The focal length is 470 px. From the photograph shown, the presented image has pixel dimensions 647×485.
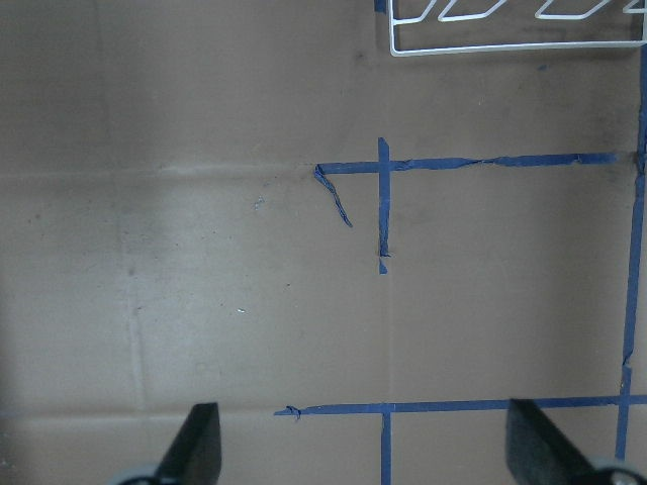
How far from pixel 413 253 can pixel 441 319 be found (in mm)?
73

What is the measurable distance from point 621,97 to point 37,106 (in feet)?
1.759

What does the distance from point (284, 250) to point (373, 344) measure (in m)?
0.129

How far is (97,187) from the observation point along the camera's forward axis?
17.48 inches

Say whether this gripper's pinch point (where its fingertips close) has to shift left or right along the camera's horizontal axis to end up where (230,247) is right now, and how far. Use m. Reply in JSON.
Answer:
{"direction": "left", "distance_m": 0.103}

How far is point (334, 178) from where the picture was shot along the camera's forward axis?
17.38 inches

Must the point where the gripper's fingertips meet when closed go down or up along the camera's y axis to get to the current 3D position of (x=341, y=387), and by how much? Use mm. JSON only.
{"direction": "down", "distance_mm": 89}

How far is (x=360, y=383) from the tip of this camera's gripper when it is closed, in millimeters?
325

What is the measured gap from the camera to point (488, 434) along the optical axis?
0.481 meters

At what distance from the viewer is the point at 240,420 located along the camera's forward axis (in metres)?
0.481

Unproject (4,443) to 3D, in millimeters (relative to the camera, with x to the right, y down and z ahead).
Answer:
(-335, 210, 487)

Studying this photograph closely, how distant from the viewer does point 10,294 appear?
46.1cm

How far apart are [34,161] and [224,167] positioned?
179 millimetres

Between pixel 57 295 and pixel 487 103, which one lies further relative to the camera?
pixel 57 295

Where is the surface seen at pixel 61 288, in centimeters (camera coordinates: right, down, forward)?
(-25.9, 4.5, 46.0)

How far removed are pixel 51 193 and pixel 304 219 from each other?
0.793ft

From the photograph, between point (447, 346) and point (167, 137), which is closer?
point (167, 137)

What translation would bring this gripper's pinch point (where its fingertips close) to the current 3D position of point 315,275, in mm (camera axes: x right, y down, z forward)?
(-21, -26, 296)

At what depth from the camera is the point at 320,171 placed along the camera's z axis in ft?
1.446

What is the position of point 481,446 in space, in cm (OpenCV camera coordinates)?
(16.0, 20.9, 48.3)

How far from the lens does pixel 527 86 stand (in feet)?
1.402

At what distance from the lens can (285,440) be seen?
1.587ft

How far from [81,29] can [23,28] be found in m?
0.053

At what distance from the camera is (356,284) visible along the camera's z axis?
0.457 meters
